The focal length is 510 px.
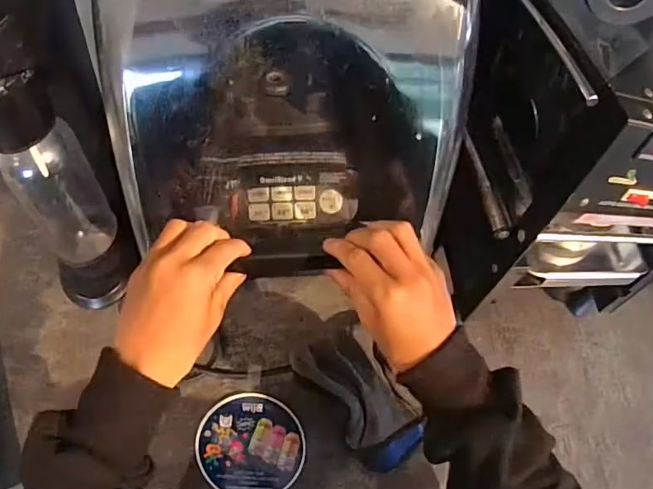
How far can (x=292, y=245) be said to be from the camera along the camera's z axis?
415 mm

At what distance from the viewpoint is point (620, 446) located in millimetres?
551

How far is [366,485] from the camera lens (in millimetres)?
495

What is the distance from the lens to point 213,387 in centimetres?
54.0

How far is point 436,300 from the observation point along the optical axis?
14.20 inches

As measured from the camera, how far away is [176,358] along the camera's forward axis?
1.057 feet

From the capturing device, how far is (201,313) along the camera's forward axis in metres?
0.329

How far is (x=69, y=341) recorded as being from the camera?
1.798 feet

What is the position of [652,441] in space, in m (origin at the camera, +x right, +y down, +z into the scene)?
(0.458, 0.241, 0.554)

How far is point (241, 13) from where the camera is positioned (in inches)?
20.79

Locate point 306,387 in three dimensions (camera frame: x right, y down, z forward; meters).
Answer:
(-0.021, 0.154, 0.532)
